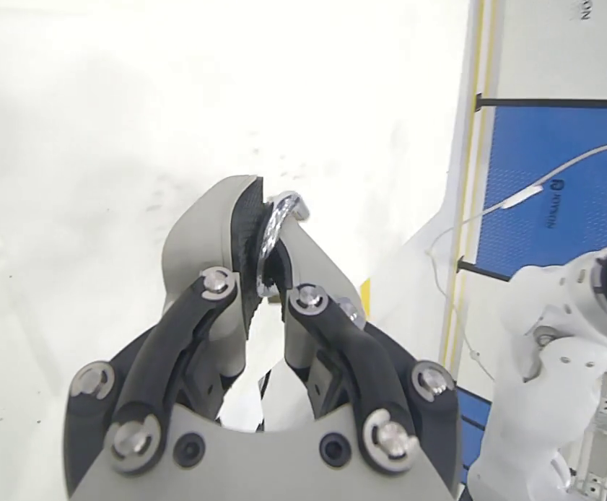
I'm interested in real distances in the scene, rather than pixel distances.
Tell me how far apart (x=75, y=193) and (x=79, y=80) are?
0.176 ft

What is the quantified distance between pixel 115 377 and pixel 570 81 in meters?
2.92

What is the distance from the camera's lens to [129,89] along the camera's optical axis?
15.9 cm

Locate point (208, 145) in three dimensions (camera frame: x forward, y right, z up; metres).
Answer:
(0.207, -0.059, 0.066)

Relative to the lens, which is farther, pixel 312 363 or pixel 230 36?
pixel 230 36

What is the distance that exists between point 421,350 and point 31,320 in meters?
3.59

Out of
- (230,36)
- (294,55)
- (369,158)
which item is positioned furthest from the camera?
(369,158)

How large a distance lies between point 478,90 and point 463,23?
2450mm

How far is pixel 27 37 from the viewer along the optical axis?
0.12m

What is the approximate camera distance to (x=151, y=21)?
0.512 ft

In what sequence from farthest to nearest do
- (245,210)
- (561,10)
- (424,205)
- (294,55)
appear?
1. (561,10)
2. (424,205)
3. (294,55)
4. (245,210)

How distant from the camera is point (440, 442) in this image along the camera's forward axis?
71 mm

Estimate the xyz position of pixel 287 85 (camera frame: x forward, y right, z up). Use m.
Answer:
(0.244, -0.011, 0.122)

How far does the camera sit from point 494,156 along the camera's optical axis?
2.68 meters

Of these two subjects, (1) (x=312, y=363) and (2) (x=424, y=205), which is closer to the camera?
(1) (x=312, y=363)

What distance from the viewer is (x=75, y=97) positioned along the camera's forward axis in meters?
0.14

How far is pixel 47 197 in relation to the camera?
0.486 feet

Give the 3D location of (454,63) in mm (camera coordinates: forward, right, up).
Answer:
(477, 215, 264)

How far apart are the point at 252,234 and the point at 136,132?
0.350 ft

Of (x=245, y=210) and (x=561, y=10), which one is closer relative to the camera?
(x=245, y=210)

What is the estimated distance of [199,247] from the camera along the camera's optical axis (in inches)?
4.05

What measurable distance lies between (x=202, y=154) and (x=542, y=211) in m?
3.08

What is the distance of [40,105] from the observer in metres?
0.13
